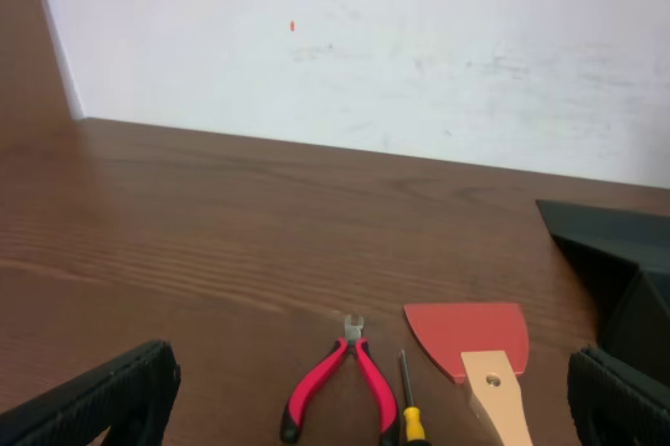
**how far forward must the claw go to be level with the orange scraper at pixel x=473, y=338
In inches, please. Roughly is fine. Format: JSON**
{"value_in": 7}

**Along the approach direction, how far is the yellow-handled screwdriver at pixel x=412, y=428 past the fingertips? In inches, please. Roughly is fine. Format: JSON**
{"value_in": 4}

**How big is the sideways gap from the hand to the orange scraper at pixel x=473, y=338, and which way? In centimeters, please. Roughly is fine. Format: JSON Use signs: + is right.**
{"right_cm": 7}

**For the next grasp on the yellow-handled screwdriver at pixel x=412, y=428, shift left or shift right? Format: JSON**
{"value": "right"}

